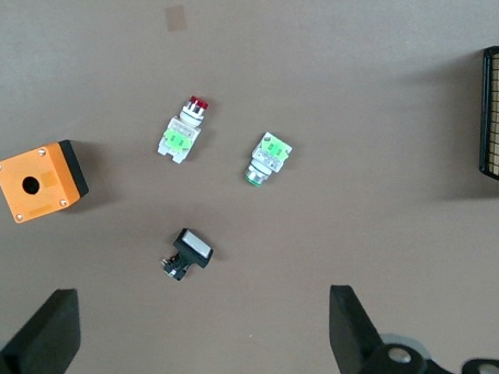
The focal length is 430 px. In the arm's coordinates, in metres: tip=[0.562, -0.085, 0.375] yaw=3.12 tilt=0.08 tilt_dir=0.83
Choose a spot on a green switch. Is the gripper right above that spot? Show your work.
Green switch: pixel (268, 158)
Spot straight below the gripper: (241, 140)
Offset right in the image: about 0.034 m
Offset up in the image: about -0.018 m
Image right, in the arm's axes = (cos(yaw), sin(yaw)) = (cos(3.12), sin(3.12)) = (-1.000, 0.022)
Image up, in the arm's axes = (-sin(yaw), cos(yaw)) = (-0.022, -1.000)
Move = offset right * image right + offset up * image up = 0.034 * (-1.000, 0.022) + (-0.018) * (-0.022, -1.000) = (-0.034, 0.019) m
Goal = tip + move = (0.562, -0.085) + (-0.034, 0.019) = (0.528, -0.066) m
Distance to move = sqrt((-0.034)^2 + 0.019^2) = 0.039 m
Lined up (within 0.02 m)? 0.039 >= 0.02, so no
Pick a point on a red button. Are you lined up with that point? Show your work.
Red button: pixel (181, 128)
Spot straight below the gripper: (241, 140)
Offset right in the image: about -0.071 m
Offset up in the image: about 0.019 m
Image right, in the arm's axes = (cos(yaw), sin(yaw)) = (cos(3.12), sin(3.12)) = (-1.000, 0.022)
Image up, in the arm's axes = (-sin(yaw), cos(yaw)) = (-0.022, -1.000)
Move = offset right * image right + offset up * image up = -0.071 * (-1.000, 0.022) + 0.019 * (-0.022, -1.000) = (0.071, -0.021) m
Goal = tip + move = (0.562, -0.085) + (0.071, -0.021) = (0.633, -0.106) m
Distance to move = sqrt(0.071^2 + (-0.021)^2) = 0.074 m
Lined up (within 0.02 m)? 0.074 >= 0.02, so no
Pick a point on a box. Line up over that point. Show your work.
Box: pixel (40, 180)
Spot straight below the gripper: (241, 140)
Offset right in the image: about -0.235 m
Offset up in the image: about -0.034 m
Image right, in the arm's axes = (cos(yaw), sin(yaw)) = (cos(3.12), sin(3.12)) = (-1.000, 0.022)
Image up, in the arm's axes = (-sin(yaw), cos(yaw)) = (-0.022, -1.000)
Move = offset right * image right + offset up * image up = -0.235 * (-1.000, 0.022) + (-0.034) * (-0.022, -1.000) = (0.236, 0.029) m
Goal = tip + move = (0.562, -0.085) + (0.236, 0.029) = (0.798, -0.056) m
Distance to move = sqrt(0.236^2 + 0.029^2) = 0.238 m
Lined up to begin with (within 0.02 m)? 0.238 >= 0.02, so no
